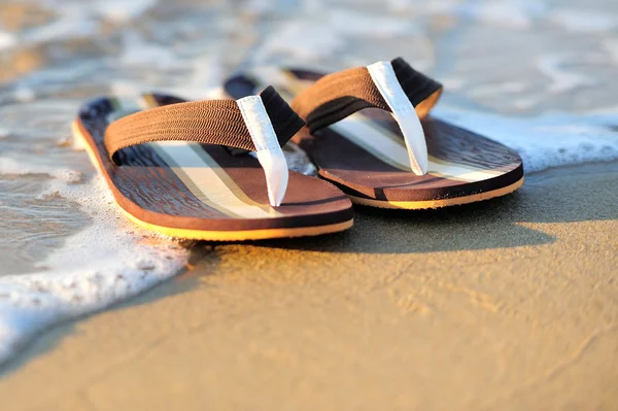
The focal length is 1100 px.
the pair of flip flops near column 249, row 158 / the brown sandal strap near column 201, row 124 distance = 2.8 inches.
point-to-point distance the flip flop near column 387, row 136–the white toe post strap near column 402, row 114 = 2.7 inches.
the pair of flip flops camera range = 32.1 inches.
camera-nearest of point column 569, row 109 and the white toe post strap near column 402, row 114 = The white toe post strap near column 402, row 114.
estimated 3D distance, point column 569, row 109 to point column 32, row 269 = 21.6 inches.
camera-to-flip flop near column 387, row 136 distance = 33.6 inches.
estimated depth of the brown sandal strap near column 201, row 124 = 29.7 inches.
